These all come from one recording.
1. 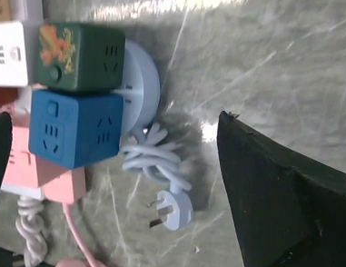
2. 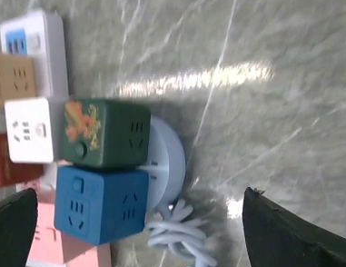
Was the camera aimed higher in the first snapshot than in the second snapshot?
No
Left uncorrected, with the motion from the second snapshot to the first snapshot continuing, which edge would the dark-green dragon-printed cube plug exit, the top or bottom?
Top
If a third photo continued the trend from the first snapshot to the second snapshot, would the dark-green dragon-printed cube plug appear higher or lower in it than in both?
Lower
